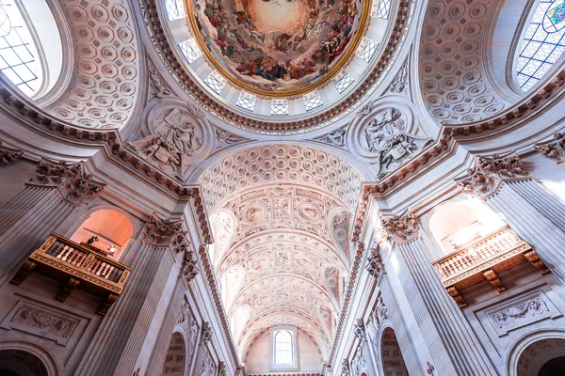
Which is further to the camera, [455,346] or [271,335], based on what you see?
[271,335]

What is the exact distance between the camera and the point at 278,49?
68.8 feet

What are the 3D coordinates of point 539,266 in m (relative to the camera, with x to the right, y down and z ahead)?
(6.49, 1.99, 7.19)

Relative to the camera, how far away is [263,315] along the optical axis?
2697 centimetres

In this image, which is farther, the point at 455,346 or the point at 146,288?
the point at 146,288

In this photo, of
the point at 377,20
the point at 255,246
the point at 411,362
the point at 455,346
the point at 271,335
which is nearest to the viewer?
the point at 455,346

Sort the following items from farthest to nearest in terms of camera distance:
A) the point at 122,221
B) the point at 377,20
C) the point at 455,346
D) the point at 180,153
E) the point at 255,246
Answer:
the point at 255,246
the point at 377,20
the point at 180,153
the point at 122,221
the point at 455,346

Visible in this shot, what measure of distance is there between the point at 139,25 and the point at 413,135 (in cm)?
1338

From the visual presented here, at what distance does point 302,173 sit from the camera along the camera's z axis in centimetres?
1719

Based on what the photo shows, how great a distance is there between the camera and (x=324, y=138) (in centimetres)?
1609

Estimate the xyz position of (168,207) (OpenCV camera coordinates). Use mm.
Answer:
(-4639, 783, 11531)

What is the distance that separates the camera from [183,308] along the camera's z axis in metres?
12.1

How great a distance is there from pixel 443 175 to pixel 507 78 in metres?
6.12

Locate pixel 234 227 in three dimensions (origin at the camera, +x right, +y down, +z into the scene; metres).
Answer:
(-3.08, 2.59, 18.44)

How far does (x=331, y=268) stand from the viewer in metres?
20.5

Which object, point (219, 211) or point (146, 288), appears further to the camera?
point (219, 211)

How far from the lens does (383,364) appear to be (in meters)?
12.4

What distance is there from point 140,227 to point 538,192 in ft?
42.5

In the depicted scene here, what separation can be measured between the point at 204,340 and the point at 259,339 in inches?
638

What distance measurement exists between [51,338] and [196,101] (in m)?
12.2

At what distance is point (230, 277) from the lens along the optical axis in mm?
21547

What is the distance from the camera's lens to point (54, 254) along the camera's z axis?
752cm

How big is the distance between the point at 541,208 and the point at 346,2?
17.0m
